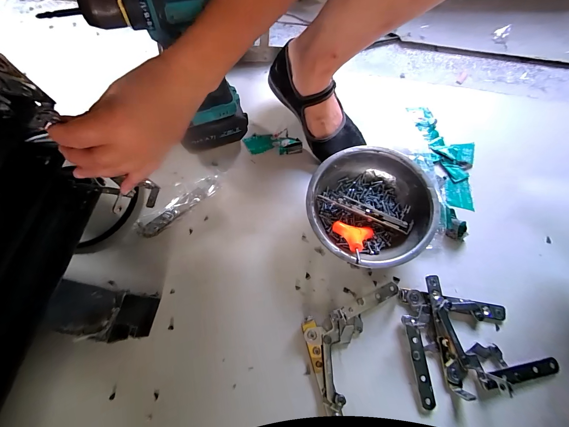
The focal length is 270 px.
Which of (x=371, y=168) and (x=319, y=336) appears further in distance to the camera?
(x=371, y=168)

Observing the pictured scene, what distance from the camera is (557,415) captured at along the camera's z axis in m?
0.357

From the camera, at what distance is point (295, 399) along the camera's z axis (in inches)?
13.84

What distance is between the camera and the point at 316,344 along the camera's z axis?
0.372 metres

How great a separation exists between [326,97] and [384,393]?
428mm

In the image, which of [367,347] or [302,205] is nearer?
[367,347]

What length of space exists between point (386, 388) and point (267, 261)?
0.228 metres

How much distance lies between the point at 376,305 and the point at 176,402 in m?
0.298

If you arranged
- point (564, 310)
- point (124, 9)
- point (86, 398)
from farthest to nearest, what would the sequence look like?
point (564, 310) > point (86, 398) > point (124, 9)

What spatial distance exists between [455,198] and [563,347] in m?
0.259

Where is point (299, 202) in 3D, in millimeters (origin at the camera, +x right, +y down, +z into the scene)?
(25, -18, 449)

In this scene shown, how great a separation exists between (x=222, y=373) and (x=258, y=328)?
73mm

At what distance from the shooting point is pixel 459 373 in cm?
36.0

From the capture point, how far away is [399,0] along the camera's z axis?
26.5 cm

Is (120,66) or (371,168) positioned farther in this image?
(120,66)

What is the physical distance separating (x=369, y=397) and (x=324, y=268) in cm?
17.1

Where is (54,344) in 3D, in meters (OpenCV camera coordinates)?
(-0.320, 0.182, 0.371)

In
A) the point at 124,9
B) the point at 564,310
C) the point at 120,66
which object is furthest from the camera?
the point at 120,66

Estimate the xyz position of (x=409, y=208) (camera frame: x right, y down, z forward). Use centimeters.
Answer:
(19.1, -0.7, 41.7)

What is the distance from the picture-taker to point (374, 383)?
1.184 feet

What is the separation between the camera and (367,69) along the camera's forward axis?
0.584m

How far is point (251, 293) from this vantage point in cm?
40.4

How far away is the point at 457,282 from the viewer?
40.6cm
